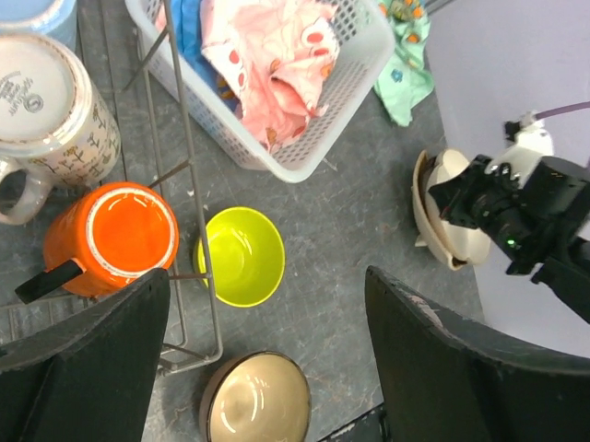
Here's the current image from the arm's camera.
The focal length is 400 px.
**What distance is there between the point at (326, 300) and the point at (115, 297)? Use metres.**
Approximately 0.50 meters.

**camera to the point at (41, 160) distance pls
Use metres.**
About 0.26 meters.

**How far back from the lens is the point at (125, 301)? Use metres.**
It's 0.10 meters away.

